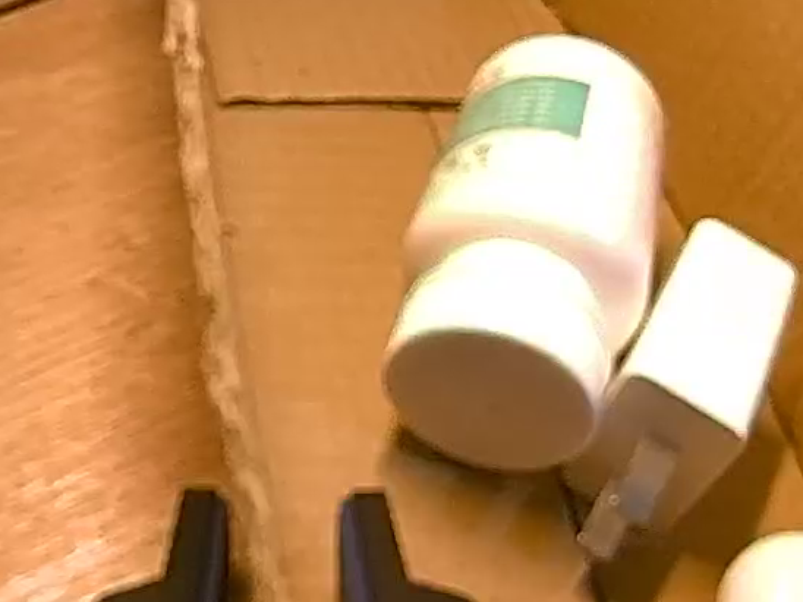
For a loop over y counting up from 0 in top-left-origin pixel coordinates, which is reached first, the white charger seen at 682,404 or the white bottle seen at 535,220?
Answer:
The white bottle
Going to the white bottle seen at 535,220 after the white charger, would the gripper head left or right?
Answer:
Left
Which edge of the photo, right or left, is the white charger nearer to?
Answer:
Right
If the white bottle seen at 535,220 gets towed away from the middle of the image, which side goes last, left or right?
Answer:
Left
